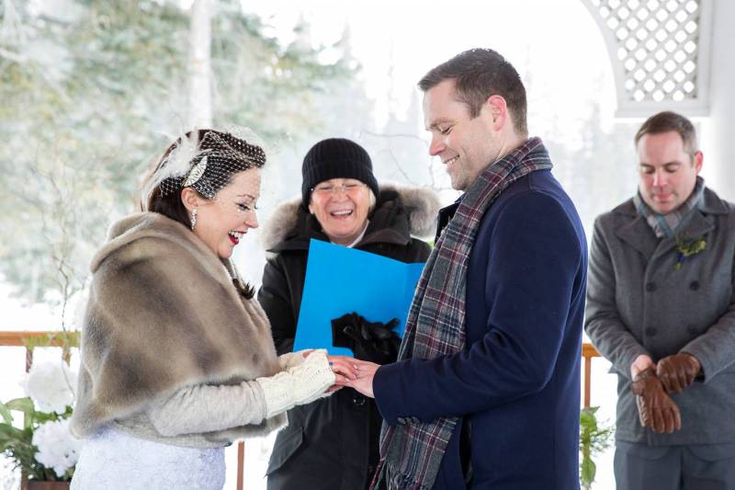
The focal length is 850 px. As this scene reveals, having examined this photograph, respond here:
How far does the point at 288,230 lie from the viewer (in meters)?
2.63

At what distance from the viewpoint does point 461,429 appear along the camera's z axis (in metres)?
1.72

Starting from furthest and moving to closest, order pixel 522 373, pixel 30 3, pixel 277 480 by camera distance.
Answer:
pixel 30 3, pixel 277 480, pixel 522 373

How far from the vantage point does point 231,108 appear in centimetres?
797

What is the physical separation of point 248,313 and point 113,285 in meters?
0.33

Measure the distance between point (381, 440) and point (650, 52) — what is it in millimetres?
3046

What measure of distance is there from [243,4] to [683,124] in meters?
6.06

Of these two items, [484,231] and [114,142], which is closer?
[484,231]

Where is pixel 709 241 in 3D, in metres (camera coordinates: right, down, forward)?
(1.08, -0.01, 2.70)

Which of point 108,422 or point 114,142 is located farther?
point 114,142

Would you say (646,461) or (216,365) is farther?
(646,461)

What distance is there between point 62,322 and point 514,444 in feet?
7.83

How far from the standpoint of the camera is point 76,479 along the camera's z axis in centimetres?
191

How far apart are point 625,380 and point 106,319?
1.74 metres

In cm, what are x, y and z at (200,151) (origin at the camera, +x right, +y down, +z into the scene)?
(-38, -22, 196)

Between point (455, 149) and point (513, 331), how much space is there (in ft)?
1.36

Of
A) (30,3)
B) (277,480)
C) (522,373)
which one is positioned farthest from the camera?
(30,3)

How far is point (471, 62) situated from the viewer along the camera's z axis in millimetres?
1727

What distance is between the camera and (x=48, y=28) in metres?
7.89

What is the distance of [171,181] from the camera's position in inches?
76.8

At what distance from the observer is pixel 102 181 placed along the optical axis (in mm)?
7836

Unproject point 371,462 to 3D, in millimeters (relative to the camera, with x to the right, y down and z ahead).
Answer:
(11, 590, 2307)

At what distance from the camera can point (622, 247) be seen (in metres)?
2.81
